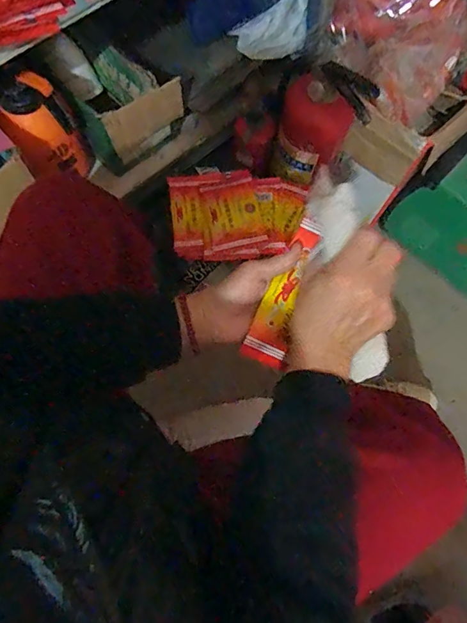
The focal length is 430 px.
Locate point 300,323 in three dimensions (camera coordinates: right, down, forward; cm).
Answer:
(5.8, 1.0, 36.8)

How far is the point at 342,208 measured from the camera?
358mm

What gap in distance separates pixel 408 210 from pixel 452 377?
1.301 ft

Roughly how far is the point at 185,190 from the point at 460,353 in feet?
2.39

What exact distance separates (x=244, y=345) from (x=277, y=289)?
62mm

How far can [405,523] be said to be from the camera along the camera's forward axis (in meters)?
0.45

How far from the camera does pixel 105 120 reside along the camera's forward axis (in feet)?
2.47

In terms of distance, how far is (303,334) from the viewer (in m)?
0.37

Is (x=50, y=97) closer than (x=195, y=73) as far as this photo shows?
Yes

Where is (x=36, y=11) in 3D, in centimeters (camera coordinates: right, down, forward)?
(-23.7, -36.1, 51.5)

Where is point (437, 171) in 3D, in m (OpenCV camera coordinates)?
(0.423, -0.291, 0.885)

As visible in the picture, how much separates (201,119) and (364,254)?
71.7 cm

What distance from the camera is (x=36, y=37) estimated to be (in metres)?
0.56

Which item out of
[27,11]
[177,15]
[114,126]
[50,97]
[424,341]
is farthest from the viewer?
[424,341]

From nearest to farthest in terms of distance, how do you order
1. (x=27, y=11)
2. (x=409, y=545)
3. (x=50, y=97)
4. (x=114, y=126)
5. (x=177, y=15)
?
(x=409, y=545)
(x=27, y=11)
(x=50, y=97)
(x=114, y=126)
(x=177, y=15)

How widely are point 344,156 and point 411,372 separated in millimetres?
488

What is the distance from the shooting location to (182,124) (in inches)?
36.12

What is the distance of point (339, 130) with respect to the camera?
0.79 meters

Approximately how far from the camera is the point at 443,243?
0.90 m

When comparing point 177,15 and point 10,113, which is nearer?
point 10,113

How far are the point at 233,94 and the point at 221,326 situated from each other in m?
0.70

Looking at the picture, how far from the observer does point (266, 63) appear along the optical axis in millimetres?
889

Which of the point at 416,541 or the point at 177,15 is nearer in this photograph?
the point at 416,541
